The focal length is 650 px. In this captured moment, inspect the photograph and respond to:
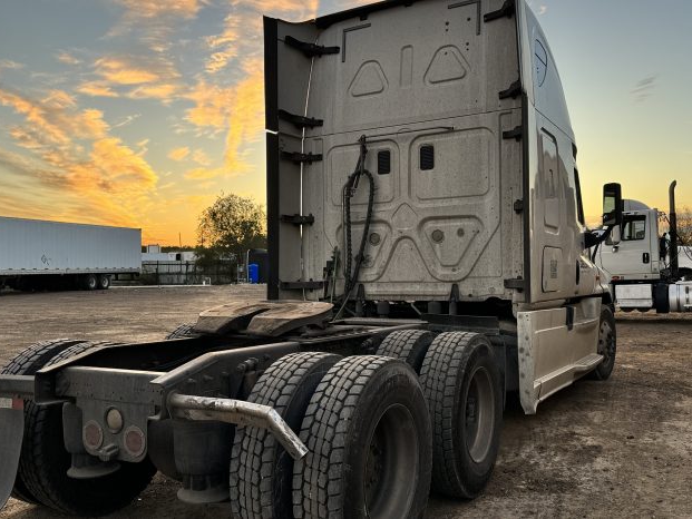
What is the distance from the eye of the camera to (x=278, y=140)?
5634 millimetres

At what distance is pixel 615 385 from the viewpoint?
7686 mm

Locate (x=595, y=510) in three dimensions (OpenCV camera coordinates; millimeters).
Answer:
(1425, 1434, 3711)

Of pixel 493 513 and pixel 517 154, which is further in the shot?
pixel 517 154

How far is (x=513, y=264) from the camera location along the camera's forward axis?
5.10 metres

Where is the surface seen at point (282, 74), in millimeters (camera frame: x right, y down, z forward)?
(-553, -1616, 5650)

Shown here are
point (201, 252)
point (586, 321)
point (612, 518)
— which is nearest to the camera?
point (612, 518)

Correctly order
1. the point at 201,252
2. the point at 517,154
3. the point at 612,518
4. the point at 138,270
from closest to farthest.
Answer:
1. the point at 612,518
2. the point at 517,154
3. the point at 138,270
4. the point at 201,252

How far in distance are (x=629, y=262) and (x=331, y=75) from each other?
1289 centimetres

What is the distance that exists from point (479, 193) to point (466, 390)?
187cm

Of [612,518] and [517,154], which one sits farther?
[517,154]

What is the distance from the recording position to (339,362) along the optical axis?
3025mm

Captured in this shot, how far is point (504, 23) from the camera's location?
522 centimetres

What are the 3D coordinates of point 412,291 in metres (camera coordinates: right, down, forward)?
(0.56, 0.27, 5.48)

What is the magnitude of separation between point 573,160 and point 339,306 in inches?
110

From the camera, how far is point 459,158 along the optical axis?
5.31 metres

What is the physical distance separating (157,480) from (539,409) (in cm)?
378

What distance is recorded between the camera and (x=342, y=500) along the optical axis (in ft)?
8.40

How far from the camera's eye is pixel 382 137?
18.4 ft

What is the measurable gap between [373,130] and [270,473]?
12.1ft

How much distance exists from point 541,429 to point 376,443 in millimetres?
2991

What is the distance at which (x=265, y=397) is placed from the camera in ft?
9.06
